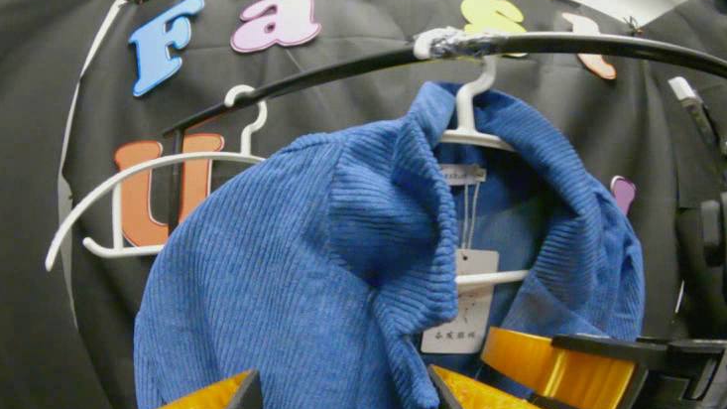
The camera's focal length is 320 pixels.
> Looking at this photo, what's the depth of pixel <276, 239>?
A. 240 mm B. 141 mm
B.
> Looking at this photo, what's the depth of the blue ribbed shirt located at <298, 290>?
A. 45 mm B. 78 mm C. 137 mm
C.
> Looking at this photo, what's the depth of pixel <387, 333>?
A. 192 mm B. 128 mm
B.
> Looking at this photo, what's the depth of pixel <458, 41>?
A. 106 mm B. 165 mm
B.
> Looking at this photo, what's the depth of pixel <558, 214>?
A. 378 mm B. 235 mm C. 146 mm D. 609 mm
C.
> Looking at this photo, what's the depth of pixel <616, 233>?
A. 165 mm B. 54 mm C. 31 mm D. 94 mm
A.
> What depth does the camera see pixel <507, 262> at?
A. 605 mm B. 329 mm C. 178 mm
C.
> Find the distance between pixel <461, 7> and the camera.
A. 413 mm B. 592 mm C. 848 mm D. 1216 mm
B.
